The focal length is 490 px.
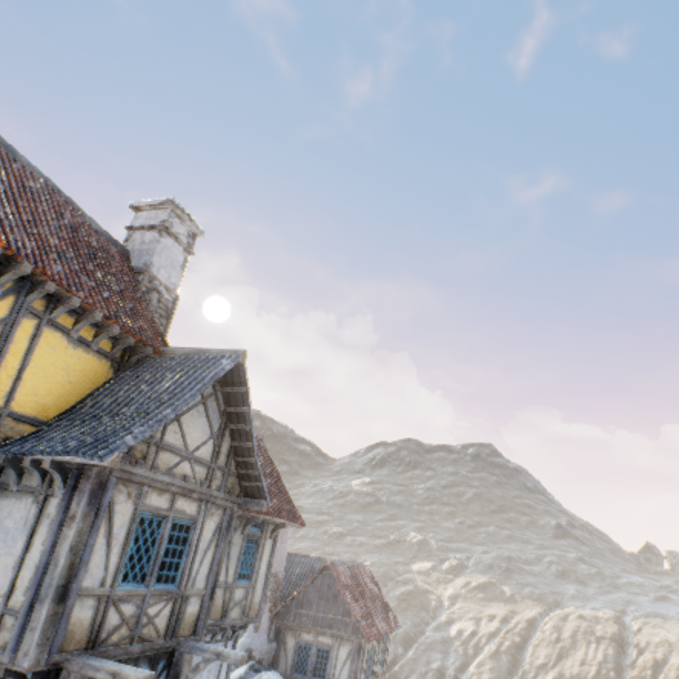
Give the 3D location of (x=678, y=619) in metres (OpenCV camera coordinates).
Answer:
(41.20, 34.16, 51.77)

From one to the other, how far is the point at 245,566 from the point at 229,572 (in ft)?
2.37

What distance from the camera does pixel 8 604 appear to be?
7729mm

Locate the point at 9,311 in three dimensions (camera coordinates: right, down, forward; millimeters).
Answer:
(-5424, -371, 9053)

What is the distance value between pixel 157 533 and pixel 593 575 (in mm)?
83313

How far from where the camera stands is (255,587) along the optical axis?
1430 centimetres

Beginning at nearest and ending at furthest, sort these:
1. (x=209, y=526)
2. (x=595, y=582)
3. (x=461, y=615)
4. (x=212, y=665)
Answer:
(x=209, y=526) < (x=212, y=665) < (x=461, y=615) < (x=595, y=582)

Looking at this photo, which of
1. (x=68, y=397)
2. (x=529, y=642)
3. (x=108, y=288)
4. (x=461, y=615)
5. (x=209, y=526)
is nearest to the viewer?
(x=68, y=397)

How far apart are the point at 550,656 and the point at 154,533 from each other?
166 ft

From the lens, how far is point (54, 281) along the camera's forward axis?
30.8 ft

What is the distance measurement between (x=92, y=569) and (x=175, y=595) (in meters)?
2.23

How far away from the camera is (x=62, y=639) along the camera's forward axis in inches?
299

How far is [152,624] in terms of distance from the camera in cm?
923

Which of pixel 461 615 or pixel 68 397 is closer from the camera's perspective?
pixel 68 397

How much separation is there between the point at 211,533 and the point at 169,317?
6.36 meters

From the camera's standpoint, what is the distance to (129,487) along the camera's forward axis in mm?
8952

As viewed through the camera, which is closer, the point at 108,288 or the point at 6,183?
the point at 6,183

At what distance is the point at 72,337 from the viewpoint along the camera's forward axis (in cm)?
1015

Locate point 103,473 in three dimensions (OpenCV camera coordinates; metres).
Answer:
(-3.87, 2.31, 8.49)

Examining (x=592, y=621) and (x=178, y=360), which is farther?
(x=592, y=621)

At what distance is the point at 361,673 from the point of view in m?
19.7

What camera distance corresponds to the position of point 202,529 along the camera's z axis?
415 inches

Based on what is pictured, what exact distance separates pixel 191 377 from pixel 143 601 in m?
4.31
